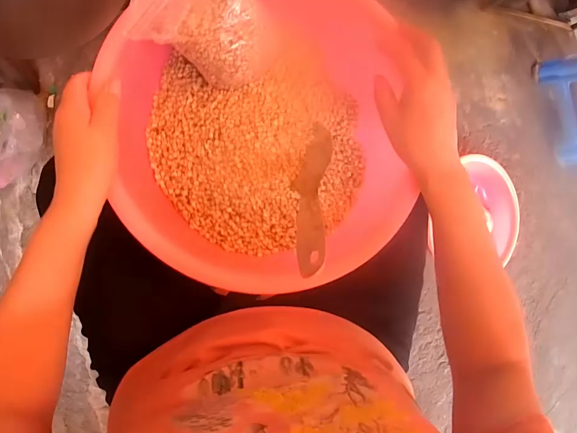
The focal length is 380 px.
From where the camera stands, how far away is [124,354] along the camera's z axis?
39.1 centimetres

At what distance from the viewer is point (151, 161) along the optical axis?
37.3cm

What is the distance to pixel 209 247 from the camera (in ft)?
1.17

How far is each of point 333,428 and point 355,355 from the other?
15.0 centimetres

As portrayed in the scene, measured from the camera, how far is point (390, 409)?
0.735ft

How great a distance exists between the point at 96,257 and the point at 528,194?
3.833ft

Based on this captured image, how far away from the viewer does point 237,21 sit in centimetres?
30.5

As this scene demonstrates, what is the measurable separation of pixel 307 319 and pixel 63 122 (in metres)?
0.29

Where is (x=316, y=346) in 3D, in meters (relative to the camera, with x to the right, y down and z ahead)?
(0.029, 0.123, 0.346)

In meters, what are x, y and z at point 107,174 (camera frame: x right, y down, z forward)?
(-0.144, -0.034, 0.279)

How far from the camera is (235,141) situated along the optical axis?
0.36m

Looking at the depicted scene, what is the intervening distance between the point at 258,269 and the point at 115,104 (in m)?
0.20

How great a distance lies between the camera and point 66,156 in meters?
0.26

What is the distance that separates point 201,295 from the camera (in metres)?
0.41

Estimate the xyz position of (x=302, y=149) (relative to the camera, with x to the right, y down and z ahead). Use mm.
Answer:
(16, -69, 394)

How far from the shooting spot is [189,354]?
333 millimetres
